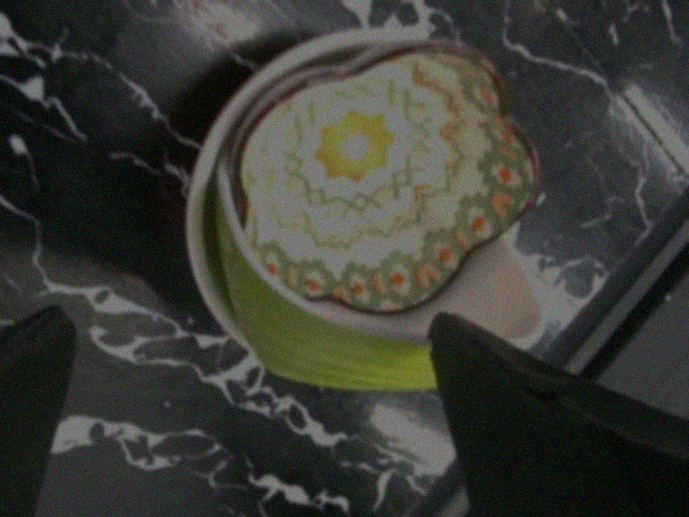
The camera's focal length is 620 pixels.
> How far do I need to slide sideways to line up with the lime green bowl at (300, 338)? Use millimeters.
12 mm to the right, roughly.
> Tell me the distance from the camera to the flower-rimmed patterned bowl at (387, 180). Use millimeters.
The depth is 225 mm.
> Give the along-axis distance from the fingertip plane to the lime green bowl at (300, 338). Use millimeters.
About 6 mm.
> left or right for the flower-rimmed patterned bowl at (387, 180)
I'm going with right.
